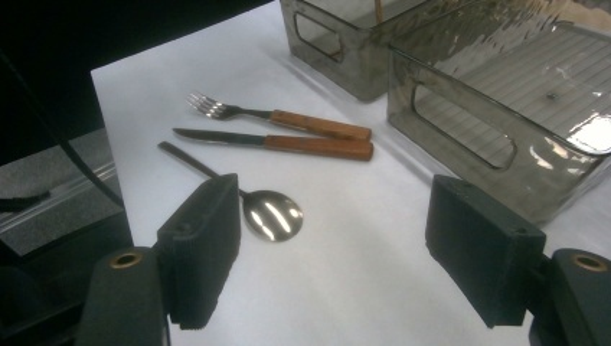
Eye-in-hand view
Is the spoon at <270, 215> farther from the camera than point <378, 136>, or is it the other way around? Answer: Point <378, 136> lies farther out.
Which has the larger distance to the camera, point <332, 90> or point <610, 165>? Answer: I'd go with point <332, 90>.
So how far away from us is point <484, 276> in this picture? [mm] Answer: Roughly 75 millimetres.
